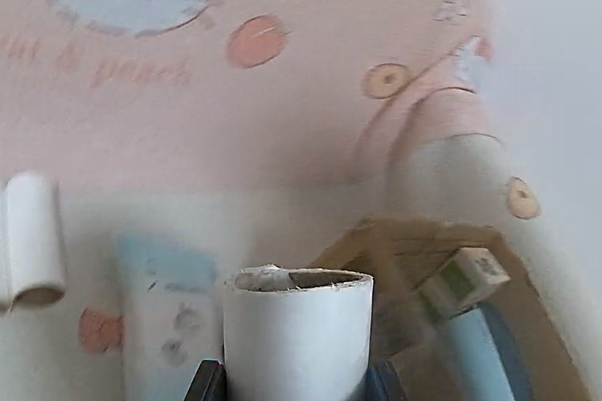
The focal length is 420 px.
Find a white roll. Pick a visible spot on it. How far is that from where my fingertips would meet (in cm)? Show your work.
Where the fingertips would meet: at (304, 373), depth ≈ 13.1 cm
White roll: at (294, 329), depth ≈ 10.0 cm
Ahead = object depth − fingertip depth = 10.0 − 13.1 = -3.1 cm
Right of the fingertips ≈ -0.2 cm
Down from the fingertips ≈ -1.9 cm
Straight-line distance = √(ahead² + right² + down²) = √((-3.1)² + (-0.2)² + (-1.9)²) = 3.6 cm
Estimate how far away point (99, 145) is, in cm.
36.0
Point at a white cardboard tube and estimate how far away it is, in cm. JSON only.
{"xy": [34, 236], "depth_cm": 25.6}
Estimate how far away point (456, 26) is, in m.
0.518
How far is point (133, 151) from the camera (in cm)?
38.9
